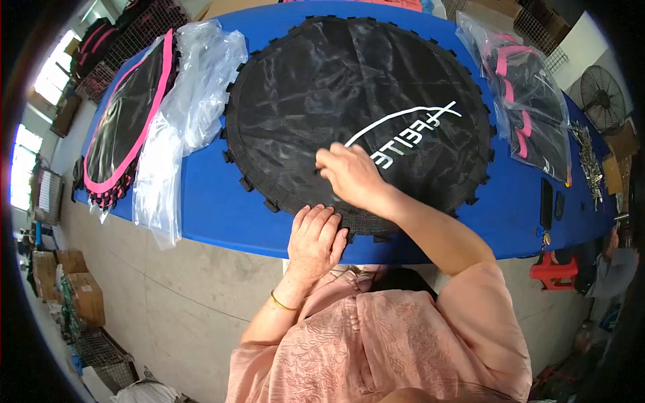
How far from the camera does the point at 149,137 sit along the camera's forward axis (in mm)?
380

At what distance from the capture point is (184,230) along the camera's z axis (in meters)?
0.405

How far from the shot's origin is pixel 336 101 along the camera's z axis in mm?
454

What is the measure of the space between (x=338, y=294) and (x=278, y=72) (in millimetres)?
564

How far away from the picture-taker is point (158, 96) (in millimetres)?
405

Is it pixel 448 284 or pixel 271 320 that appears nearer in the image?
pixel 448 284

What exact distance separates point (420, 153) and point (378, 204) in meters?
0.190

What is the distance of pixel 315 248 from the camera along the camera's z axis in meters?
0.346

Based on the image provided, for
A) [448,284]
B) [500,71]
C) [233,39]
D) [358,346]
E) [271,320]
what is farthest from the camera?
[233,39]

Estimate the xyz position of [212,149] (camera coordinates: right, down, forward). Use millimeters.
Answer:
(-278, -119, 422)

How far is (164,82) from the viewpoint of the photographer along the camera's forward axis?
0.402 meters

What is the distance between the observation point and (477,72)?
47.8 cm

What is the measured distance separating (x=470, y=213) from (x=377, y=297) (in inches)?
10.58

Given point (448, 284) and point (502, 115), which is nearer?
point (448, 284)

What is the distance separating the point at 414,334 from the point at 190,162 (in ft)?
1.869

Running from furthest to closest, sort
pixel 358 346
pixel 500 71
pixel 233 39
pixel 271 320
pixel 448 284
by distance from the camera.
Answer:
pixel 233 39, pixel 500 71, pixel 271 320, pixel 448 284, pixel 358 346

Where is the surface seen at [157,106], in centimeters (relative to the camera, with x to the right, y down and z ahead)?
(-52.0, -27.9, 40.8)

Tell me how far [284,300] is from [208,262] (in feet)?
3.128

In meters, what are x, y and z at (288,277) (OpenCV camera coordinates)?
(-0.079, 0.146, 0.366)

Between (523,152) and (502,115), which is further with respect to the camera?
(502,115)

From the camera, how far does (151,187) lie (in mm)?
409

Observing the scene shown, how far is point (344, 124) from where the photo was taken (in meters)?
0.442

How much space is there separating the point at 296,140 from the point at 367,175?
7.39 inches
